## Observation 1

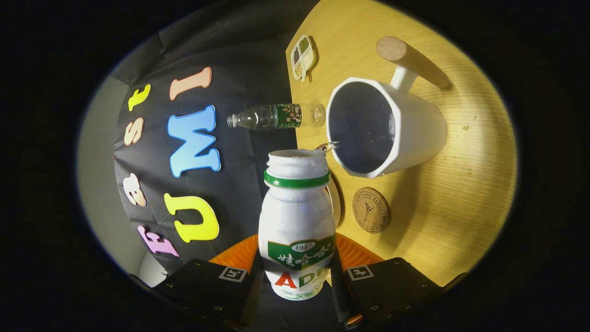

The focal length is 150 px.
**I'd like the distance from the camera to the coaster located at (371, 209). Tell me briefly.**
About 229 mm from the camera.

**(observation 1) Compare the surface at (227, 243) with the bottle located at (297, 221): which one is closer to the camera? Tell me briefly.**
The bottle located at (297, 221), it seems.

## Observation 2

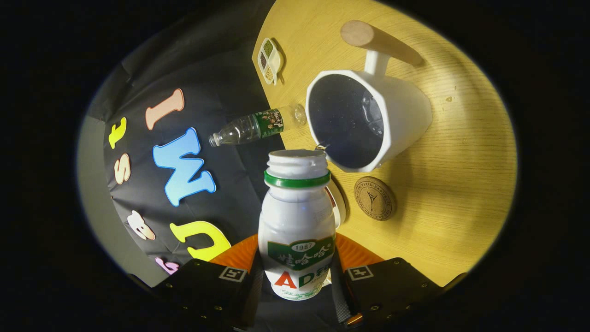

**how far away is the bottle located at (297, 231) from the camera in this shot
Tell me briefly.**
I'd say 86 mm.

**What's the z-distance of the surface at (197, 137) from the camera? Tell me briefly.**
Looks like 549 mm.

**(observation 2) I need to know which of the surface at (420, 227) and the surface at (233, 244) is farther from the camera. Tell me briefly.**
It would be the surface at (233, 244).

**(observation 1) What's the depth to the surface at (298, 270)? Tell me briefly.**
The camera is 88 mm from the surface at (298, 270).

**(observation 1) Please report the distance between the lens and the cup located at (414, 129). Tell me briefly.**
Roughly 70 mm.

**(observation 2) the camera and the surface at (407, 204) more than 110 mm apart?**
yes

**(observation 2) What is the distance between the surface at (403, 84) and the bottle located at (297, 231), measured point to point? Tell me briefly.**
The distance is about 147 mm.

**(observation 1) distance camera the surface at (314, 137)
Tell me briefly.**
I'd say 428 mm.

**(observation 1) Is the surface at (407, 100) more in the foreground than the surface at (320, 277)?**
yes

